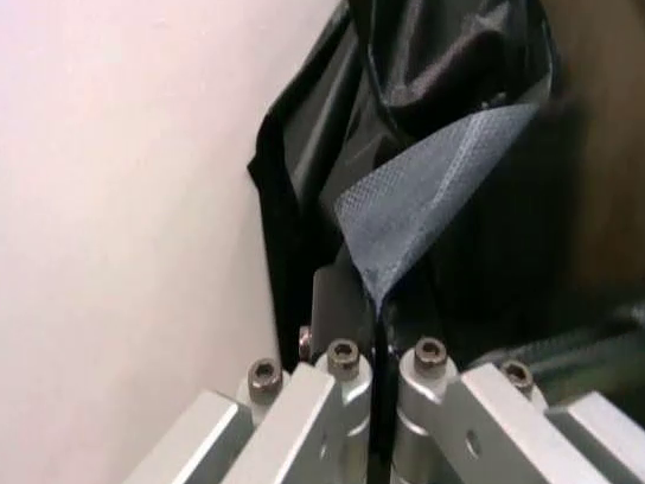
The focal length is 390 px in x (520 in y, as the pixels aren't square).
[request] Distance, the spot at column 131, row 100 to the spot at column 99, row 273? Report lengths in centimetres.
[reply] Around 7.8 centimetres, point to point.
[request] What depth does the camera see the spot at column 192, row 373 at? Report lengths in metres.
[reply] I'd say 0.274 metres.
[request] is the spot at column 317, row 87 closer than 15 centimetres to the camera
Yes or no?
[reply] No.
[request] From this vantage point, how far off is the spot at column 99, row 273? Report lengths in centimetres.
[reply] 22.8 centimetres.
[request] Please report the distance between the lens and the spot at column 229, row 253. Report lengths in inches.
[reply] 10.7 inches from the camera.
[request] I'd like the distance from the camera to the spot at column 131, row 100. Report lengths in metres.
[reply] About 0.220 metres from the camera.
